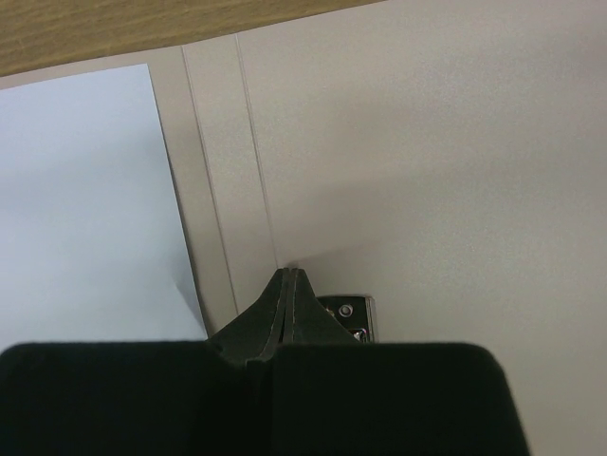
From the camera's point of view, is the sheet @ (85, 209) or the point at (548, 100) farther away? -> sheet @ (85, 209)
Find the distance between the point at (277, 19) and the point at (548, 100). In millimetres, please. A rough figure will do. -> 98
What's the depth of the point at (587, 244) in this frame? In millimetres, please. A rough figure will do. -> 137
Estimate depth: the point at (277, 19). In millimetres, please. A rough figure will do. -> 129
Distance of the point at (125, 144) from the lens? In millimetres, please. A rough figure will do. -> 145
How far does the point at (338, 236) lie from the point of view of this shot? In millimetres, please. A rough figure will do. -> 146
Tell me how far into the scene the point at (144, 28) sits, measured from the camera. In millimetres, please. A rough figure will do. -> 134
